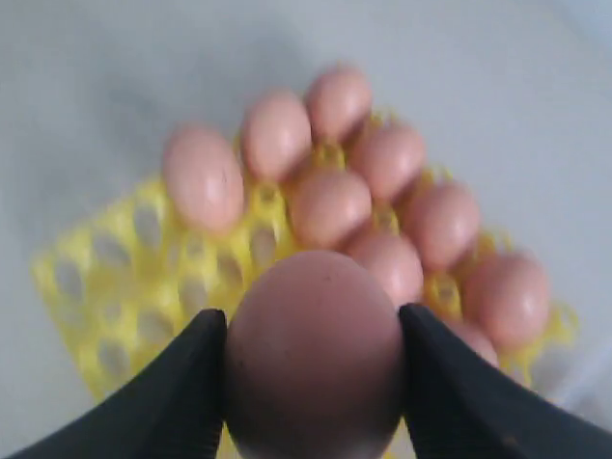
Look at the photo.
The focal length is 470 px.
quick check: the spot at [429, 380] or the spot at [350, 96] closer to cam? the spot at [429, 380]
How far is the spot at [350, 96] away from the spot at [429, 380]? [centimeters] 20.6 centimeters
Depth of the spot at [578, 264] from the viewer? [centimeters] 32.1 centimeters
